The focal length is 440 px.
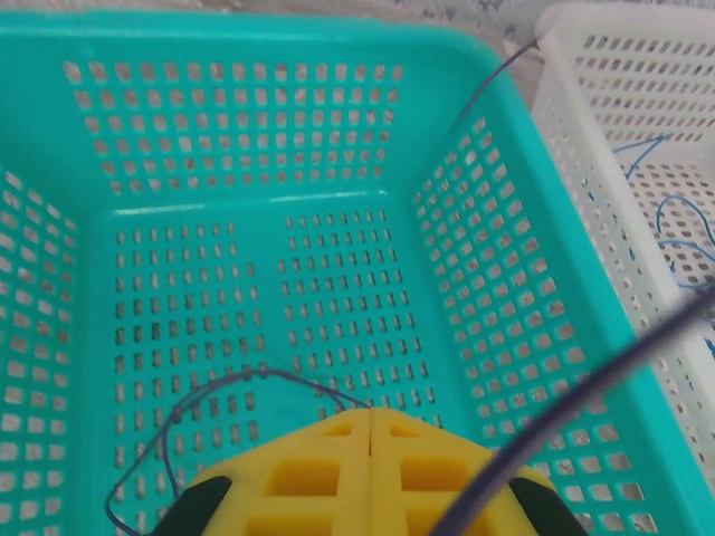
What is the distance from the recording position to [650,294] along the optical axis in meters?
0.189

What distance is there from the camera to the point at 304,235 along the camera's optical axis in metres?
0.278

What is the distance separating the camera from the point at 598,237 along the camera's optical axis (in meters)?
0.219

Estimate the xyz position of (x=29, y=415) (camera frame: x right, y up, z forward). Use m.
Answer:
(-0.138, -0.061, 0.179)

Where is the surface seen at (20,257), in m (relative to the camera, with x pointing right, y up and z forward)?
(-0.152, 0.005, 0.192)

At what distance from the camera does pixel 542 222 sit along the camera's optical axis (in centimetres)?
19.9

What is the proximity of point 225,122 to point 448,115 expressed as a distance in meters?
0.124

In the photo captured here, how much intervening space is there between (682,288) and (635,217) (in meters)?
0.162

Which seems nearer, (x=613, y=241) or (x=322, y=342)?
(x=613, y=241)

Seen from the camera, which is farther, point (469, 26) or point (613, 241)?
point (469, 26)

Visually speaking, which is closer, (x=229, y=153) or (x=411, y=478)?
(x=411, y=478)

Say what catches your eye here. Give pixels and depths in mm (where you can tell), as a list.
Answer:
- teal basket (223,123): 237 mm
- dark cable (238,375)

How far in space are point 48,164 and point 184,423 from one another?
0.477ft

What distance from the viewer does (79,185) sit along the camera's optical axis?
0.235 meters

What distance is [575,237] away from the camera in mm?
188

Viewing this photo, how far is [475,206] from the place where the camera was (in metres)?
0.237

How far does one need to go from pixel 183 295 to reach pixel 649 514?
23.5cm

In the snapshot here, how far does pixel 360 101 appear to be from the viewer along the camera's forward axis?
0.247 meters
